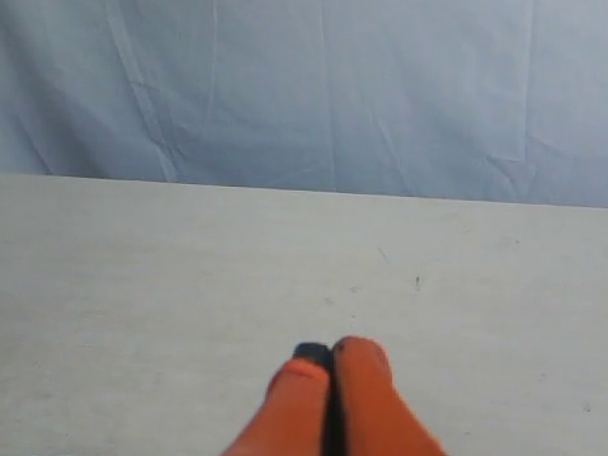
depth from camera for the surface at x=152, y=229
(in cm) roughly 66.3 centimetres
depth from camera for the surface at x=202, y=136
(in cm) roughly 83.5 centimetres
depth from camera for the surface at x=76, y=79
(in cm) roughly 84.3 centimetres
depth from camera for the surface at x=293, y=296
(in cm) roughly 52.6 centimetres
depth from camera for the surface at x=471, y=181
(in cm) roughly 75.4 centimetres
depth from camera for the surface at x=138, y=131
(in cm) roughly 85.7 centimetres
